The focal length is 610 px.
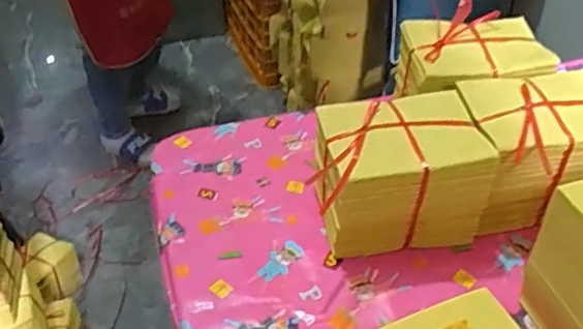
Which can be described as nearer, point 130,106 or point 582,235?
point 582,235

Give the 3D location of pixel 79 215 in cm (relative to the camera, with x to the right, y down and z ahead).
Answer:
(-61.7, 14.9, 177.6)

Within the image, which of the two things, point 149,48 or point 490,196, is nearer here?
point 490,196

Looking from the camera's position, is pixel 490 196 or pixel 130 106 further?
pixel 130 106

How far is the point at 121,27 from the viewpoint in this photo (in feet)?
5.32

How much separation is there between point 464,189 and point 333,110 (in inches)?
6.14

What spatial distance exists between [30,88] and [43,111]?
8.9 cm

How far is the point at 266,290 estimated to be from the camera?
638 mm

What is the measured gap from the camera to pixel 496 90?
672 mm

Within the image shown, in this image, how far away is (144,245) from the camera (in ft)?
5.22

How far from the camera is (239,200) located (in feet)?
2.38

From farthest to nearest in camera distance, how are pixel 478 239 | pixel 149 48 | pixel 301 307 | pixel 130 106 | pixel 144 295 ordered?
pixel 130 106 → pixel 149 48 → pixel 144 295 → pixel 478 239 → pixel 301 307

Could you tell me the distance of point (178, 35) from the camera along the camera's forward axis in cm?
227.7

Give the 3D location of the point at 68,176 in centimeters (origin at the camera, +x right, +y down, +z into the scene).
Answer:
(-68.6, 3.7, 188.3)

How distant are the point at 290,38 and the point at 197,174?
1075 millimetres

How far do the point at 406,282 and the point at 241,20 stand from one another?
1638mm

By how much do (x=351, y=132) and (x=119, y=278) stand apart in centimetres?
109.7

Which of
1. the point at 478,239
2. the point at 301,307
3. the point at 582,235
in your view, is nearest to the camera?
the point at 582,235

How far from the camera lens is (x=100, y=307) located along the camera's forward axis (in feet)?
5.10

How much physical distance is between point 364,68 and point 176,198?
37.69 inches

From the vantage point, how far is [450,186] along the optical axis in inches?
24.11

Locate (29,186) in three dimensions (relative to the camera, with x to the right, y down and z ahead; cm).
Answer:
(-80.5, 6.8, 187.7)

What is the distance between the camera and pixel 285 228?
0.69 meters
